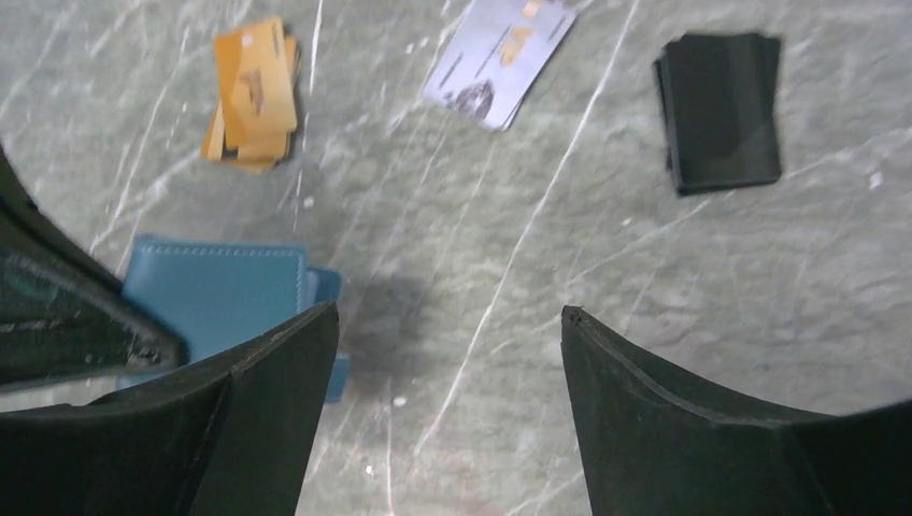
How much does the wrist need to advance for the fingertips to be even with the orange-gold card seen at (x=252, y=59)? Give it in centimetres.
Still 23.2 centimetres.
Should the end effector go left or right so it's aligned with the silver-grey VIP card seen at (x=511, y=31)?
Going by the photo, right.
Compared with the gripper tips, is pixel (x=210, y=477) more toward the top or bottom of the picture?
Pixel (x=210, y=477) is closer to the bottom edge than the gripper tips.
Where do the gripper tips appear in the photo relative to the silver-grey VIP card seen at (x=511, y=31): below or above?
The gripper tips appear below the silver-grey VIP card seen at (x=511, y=31) in the photo.
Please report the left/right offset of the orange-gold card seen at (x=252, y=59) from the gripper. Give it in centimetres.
About 14.4 centimetres to the left.
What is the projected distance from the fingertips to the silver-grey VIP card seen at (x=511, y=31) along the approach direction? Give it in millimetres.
216 millimetres along the approach axis.
